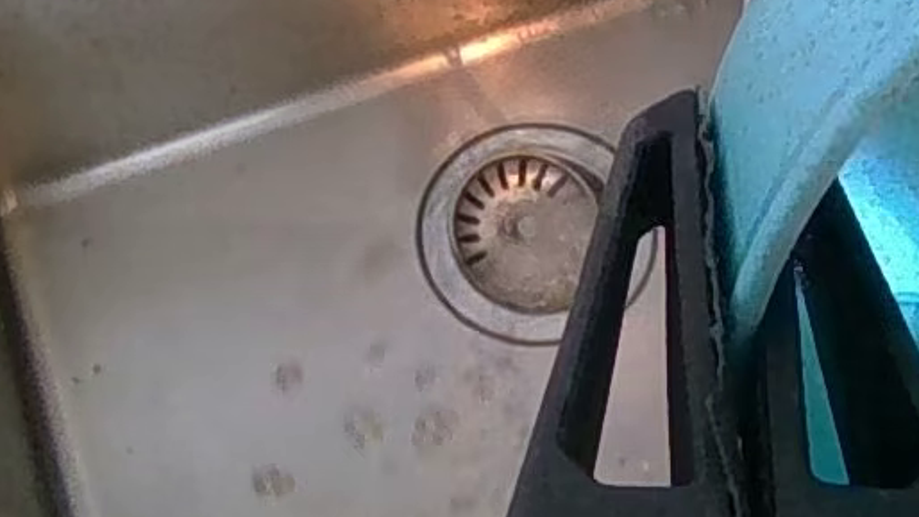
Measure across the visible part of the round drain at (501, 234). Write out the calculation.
True size ≈ 10.9 cm
Opposite edges: (474, 327), (534, 126)
Size in the image = √((534 − 474)² + (327 − 126)²) = 210 px
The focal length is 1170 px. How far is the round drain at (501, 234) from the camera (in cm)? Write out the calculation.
Depth = focal length × true size / size in the image = 1170 × 10.9 / 210 = 60.7 cm
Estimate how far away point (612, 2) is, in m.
0.63
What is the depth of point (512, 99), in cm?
60.5
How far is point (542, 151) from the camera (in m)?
0.59
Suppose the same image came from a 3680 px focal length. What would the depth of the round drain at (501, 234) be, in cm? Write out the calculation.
Depth = focal length × true size / size in the image = 3680 × 10.9 / 210 = 191.0 cm
